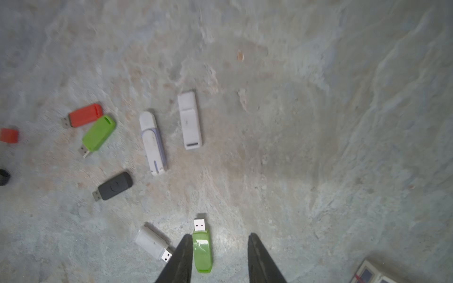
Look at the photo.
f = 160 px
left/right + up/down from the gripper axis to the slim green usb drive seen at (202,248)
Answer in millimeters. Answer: left: 21 mm, down: 85 mm
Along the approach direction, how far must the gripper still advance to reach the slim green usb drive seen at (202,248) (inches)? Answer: approx. 2.0 in
